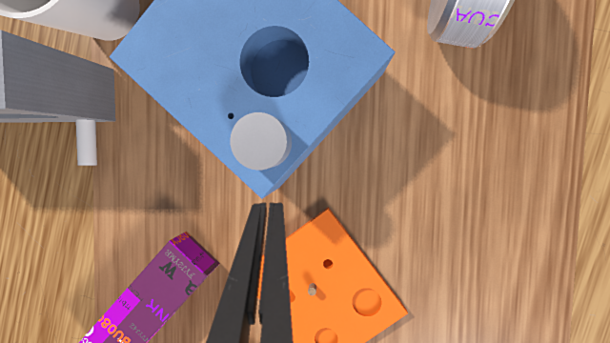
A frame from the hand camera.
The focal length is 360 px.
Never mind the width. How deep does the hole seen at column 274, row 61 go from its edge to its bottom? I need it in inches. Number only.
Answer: 1.1
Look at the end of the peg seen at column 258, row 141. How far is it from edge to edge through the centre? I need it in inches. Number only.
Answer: 1.3
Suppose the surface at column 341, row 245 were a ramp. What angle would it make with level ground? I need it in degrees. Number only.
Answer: 0
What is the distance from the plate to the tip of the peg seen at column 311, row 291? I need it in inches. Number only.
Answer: 0.4
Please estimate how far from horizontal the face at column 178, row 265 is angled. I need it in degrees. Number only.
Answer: 0
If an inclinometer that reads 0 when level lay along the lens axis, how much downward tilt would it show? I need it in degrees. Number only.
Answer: 83
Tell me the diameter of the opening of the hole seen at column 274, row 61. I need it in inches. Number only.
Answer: 1.7
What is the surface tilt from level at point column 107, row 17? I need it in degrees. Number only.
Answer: 82
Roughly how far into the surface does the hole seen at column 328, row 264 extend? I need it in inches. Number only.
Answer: 0.3
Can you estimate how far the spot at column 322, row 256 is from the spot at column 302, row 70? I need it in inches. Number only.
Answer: 5.6
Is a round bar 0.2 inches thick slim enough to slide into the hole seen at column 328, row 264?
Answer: Yes
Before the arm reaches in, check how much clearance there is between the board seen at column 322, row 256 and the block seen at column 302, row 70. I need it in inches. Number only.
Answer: 1.4
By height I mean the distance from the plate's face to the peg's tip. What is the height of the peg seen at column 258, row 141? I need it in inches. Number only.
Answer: 0.9
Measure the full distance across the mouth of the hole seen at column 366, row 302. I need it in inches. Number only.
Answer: 0.9
